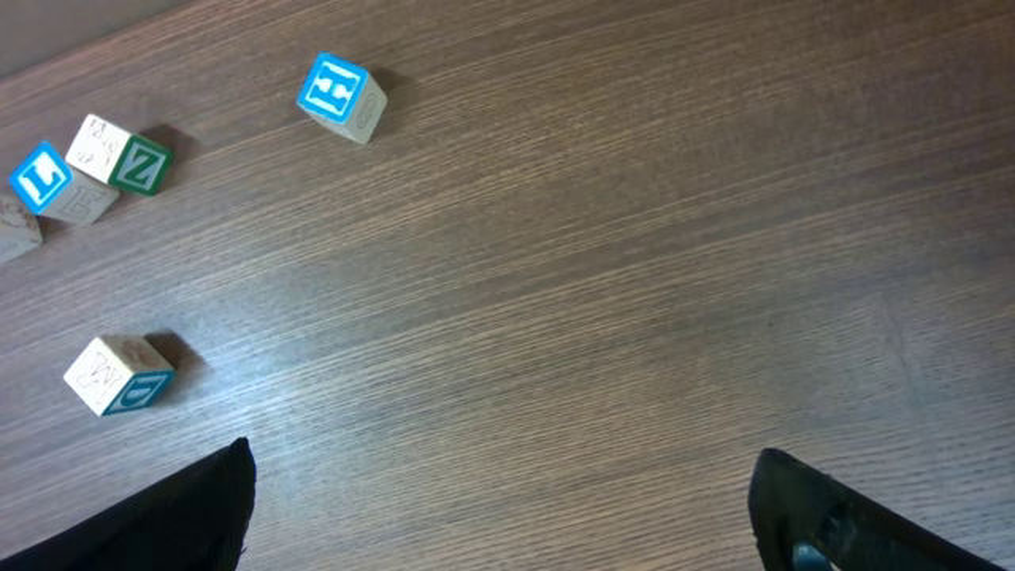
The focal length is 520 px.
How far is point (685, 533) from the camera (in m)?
0.247
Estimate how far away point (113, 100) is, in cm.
31.1
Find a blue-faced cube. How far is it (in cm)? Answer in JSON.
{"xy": [338, 95], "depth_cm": 26.0}
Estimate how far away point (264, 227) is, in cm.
29.0
